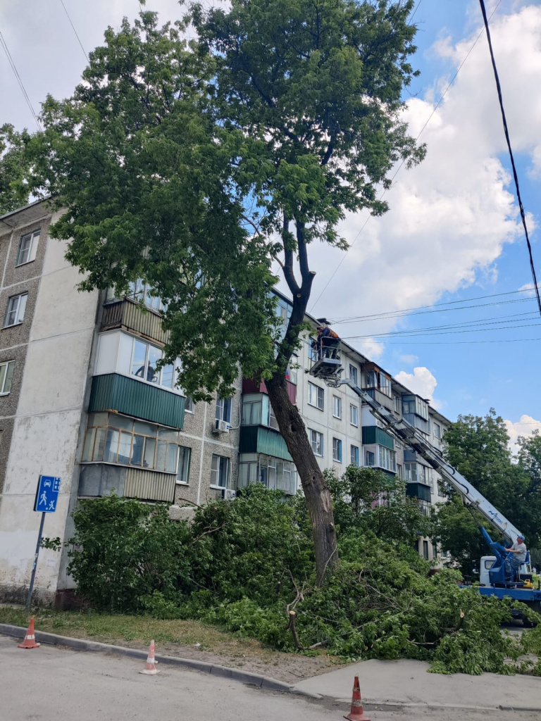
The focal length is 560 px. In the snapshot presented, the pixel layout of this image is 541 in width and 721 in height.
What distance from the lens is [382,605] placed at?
37.6 ft

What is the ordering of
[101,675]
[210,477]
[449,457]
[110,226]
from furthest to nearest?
[449,457], [210,477], [110,226], [101,675]

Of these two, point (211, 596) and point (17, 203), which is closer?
point (211, 596)

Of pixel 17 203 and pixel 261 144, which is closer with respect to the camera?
pixel 261 144

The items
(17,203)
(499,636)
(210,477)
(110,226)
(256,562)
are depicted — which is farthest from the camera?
(17,203)

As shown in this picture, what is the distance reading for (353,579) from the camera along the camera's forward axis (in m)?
12.0

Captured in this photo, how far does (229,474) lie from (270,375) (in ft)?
38.8

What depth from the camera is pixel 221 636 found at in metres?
10.6

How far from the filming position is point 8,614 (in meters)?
13.1

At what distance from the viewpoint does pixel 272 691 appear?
769 cm

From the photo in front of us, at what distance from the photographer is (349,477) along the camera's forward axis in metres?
20.3

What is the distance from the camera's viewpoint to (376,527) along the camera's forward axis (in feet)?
62.7

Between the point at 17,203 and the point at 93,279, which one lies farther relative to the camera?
the point at 17,203

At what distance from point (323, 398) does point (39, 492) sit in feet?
67.8

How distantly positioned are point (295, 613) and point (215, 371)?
5.50m

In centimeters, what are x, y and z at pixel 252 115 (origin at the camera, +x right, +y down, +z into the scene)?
(-44, -606, 1389)

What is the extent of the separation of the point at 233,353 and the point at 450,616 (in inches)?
259

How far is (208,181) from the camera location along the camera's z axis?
11.9 m

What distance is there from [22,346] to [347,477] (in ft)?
41.5

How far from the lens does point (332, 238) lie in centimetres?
1347

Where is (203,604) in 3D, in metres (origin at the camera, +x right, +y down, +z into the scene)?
(-1.59, 5.82, 13.36)

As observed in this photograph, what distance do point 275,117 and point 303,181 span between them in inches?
110

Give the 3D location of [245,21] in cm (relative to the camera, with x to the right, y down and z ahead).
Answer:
(-61, -834, 1378)
